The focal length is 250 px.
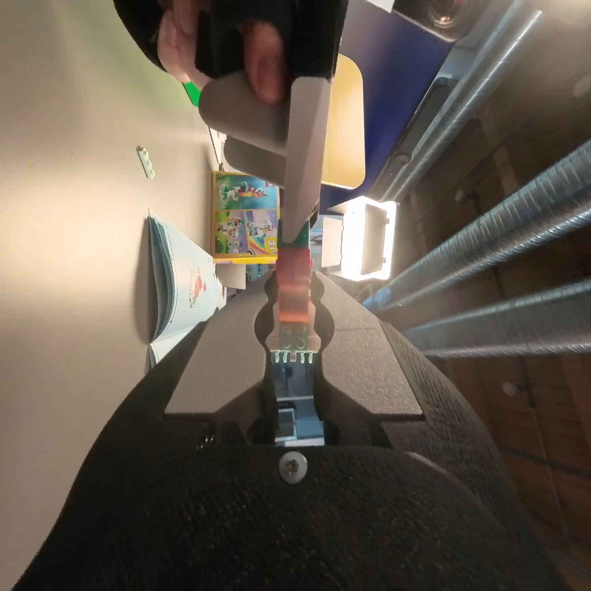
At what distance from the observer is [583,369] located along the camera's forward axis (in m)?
1.836

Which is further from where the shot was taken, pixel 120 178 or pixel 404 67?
pixel 404 67

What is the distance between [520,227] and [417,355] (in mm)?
2394

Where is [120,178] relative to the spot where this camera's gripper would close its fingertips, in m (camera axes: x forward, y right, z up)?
(0.030, -0.129, 0.073)

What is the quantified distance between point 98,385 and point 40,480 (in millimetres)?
51

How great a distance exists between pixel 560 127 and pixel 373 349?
10.362ft

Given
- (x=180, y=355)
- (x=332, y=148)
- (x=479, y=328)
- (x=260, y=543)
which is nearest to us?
(x=260, y=543)

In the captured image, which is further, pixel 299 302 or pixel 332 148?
pixel 332 148

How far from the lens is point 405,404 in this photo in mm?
66

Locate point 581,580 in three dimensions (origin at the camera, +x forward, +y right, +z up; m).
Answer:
(1.870, 2.160, -2.148)

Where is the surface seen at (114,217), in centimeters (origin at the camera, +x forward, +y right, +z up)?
(17.6, -12.8, 5.5)

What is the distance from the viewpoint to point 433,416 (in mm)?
63

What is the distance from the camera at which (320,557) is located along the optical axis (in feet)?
0.129

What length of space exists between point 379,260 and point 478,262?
2.039 metres

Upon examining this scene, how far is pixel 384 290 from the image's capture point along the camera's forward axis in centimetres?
381.2

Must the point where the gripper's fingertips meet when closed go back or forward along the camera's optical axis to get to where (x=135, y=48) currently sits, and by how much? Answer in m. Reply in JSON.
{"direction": "forward", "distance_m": 0.057}

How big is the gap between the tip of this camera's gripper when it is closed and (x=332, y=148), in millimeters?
584

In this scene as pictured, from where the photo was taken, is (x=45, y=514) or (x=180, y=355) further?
(x=45, y=514)

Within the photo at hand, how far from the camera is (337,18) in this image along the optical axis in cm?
9.2

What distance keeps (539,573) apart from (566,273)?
3.125 m

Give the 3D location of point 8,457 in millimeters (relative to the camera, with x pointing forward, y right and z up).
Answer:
(101, -116, -66)

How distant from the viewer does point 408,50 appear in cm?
126.7

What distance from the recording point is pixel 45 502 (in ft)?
0.384

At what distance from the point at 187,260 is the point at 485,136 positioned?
349.3 centimetres

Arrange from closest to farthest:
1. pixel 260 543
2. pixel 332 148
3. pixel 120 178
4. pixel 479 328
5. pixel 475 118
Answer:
pixel 260 543
pixel 120 178
pixel 332 148
pixel 479 328
pixel 475 118

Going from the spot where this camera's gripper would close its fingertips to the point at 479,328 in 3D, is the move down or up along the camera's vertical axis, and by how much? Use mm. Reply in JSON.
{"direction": "down", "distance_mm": 315}

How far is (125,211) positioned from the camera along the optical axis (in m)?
0.191
